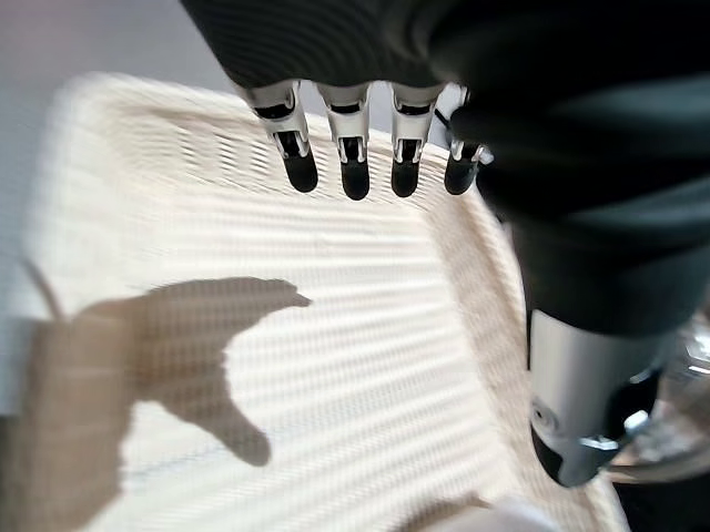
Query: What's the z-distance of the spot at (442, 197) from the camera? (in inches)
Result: 13.7 inches.
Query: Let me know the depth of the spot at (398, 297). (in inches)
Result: 12.1 inches.
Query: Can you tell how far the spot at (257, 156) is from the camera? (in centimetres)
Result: 25.7 centimetres.
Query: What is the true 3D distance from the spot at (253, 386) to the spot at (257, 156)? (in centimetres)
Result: 16.4 centimetres.
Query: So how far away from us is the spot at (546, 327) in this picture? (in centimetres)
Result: 7.2 centimetres.
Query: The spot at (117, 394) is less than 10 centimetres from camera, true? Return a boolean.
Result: False
